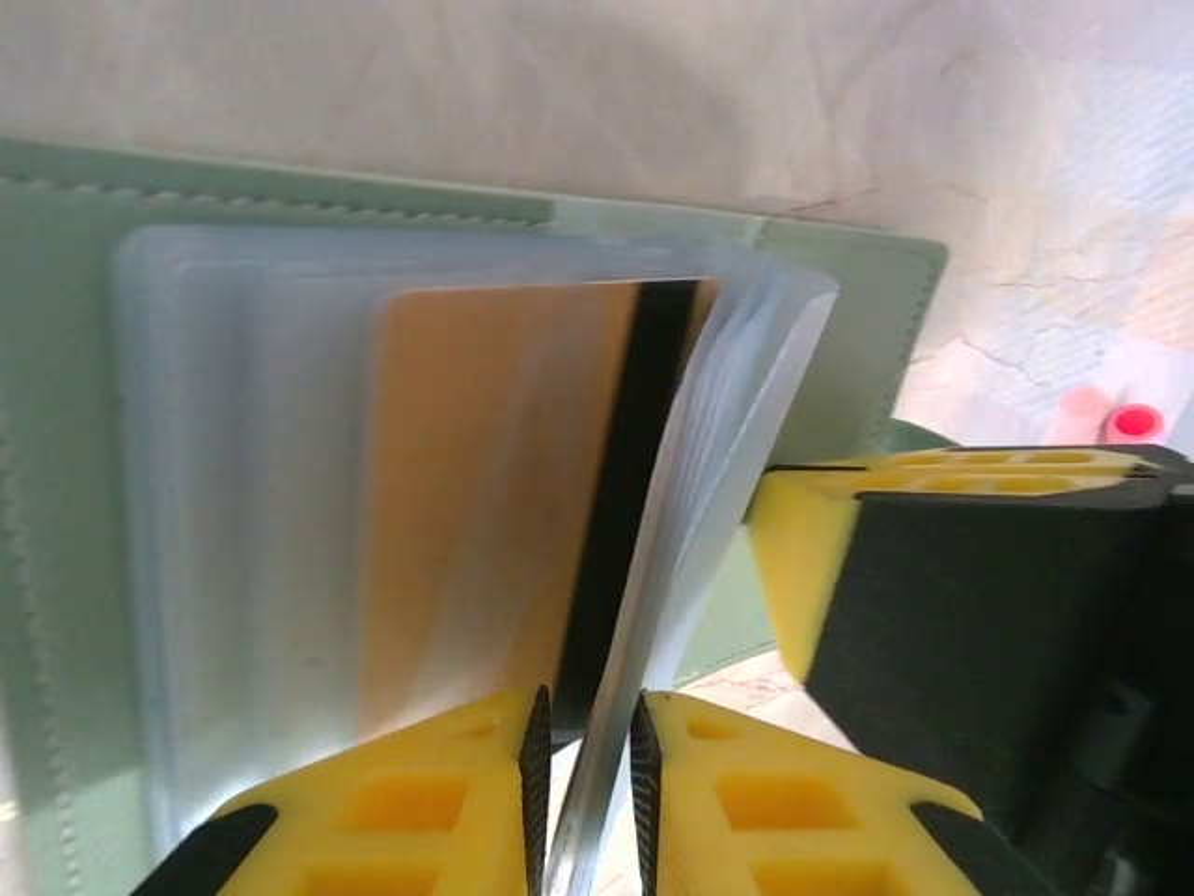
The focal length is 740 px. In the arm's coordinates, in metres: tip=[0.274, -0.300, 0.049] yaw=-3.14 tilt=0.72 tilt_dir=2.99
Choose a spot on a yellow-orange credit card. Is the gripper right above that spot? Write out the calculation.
Yellow-orange credit card: pixel (485, 504)
Going straight down, the gripper lands at: (473, 613)
Gap right in the picture ≈ 0.004 m
Gap up in the picture ≈ 0.019 m
Picture right, in the arm's axes = (cos(yaw), sin(yaw)) = (cos(-3.14), sin(-3.14)) = (-1.000, -0.002)
Picture up, in the arm's axes = (-sin(yaw), cos(yaw)) = (0.002, -1.000)
Move = gap right × picture right + gap up × picture up = 0.004 × (-1.000, -0.002) + 0.019 × (0.002, -1.000) = (-0.004, -0.019) m
Goal = tip + move = (0.274, -0.300) + (-0.004, -0.019) = (0.270, -0.319) m
Length of the move = √((-0.004)² + (-0.019)²) = 0.019 m
Lined up (within 0.02 m)? 0.019 < 0.02, so yes
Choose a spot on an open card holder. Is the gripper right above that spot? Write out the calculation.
Open card holder: pixel (56, 467)
Going straight down, the gripper lands at: (473, 613)
Gap right in the picture ≈ -0.040 m
Gap up in the picture ≈ 0.041 m
Picture right, in the arm's axes = (cos(yaw), sin(yaw)) = (cos(-3.14), sin(-3.14)) = (-1.000, -0.002)
Picture up, in the arm's axes = (-sin(yaw), cos(yaw)) = (0.002, -1.000)
Move = gap right × picture right + gap up × picture up = -0.040 × (-1.000, -0.002) + 0.041 × (0.002, -1.000) = (0.040, -0.041) m
Goal = tip + move = (0.274, -0.300) + (0.040, -0.041) = (0.314, -0.341) m
Length of the move = √(0.040² + (-0.041)²) = 0.057 m
Lined up (within 0.02 m)? 0.057 ≥ 0.02, so no
